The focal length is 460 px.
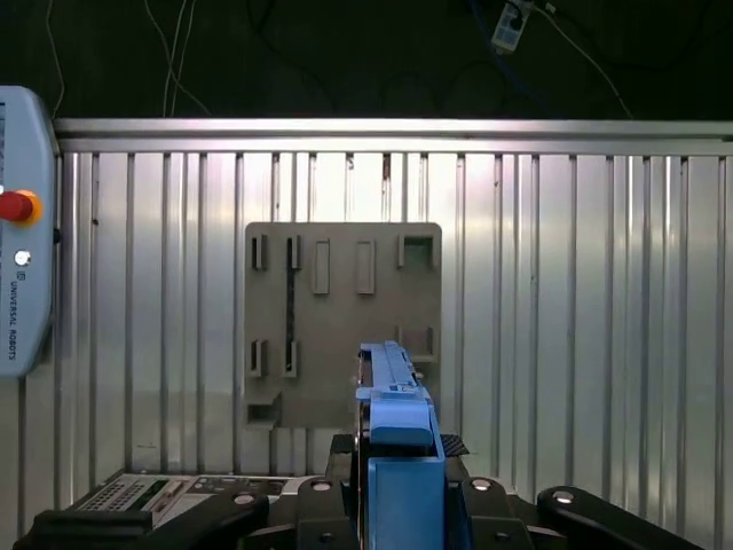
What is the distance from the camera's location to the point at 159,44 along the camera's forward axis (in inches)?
52.79

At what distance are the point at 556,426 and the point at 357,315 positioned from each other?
0.794ft

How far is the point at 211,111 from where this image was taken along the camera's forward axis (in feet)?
4.372

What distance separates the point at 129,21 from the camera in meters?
1.347

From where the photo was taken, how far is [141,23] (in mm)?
1345

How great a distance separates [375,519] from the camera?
0.400ft

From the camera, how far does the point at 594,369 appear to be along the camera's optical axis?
0.480 m

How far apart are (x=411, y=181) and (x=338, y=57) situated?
1000 millimetres

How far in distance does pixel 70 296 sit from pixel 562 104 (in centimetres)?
131.4

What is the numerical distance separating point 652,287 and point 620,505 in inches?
9.25

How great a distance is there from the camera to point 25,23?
4.473ft

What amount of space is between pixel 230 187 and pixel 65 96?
123.3 cm

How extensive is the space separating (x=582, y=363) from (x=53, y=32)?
1.691 metres

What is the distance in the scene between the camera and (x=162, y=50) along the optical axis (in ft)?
4.398

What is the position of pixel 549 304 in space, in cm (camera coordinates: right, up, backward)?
(19.7, -2.4, -48.2)

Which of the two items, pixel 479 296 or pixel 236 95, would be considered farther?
pixel 236 95

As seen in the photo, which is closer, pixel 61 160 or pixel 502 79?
pixel 61 160

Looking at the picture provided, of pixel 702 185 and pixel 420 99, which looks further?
pixel 420 99

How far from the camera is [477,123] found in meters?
0.482

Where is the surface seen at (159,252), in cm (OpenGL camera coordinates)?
(-22.2, 3.2, -49.0)

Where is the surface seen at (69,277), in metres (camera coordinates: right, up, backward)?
(-0.324, 0.004, -0.493)

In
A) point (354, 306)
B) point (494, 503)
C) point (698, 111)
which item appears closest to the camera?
point (494, 503)

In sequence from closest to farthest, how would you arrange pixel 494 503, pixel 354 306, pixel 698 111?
1. pixel 494 503
2. pixel 354 306
3. pixel 698 111
